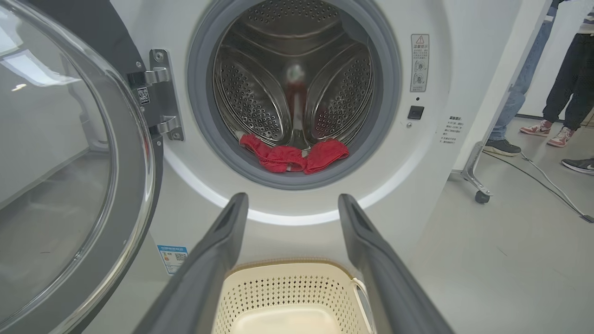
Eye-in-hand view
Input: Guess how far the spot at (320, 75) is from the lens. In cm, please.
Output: The spot at (320, 75) has a depth from the camera of 66.1 cm.
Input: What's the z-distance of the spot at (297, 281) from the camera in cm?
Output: From where the picture was taken, the spot at (297, 281) is about 50.0 cm away.
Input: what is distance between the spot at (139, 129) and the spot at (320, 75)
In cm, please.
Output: Measured point to point, the spot at (139, 129) and the spot at (320, 75) are 55.9 cm apart.
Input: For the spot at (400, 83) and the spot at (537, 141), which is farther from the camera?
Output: Depth comparison of the spot at (400, 83) and the spot at (537, 141): the farther is the spot at (537, 141).
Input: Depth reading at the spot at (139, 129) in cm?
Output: Along the camera's viewing axis, the spot at (139, 129) is 21.6 cm out.
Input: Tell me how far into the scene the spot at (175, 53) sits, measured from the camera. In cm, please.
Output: The camera depth at the spot at (175, 53) is 31.5 cm.
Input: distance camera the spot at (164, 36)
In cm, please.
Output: From the look of it, the spot at (164, 36) is 30.0 cm from the camera.
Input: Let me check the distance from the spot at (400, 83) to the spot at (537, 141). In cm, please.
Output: The spot at (400, 83) and the spot at (537, 141) sit about 247.2 cm from each other.
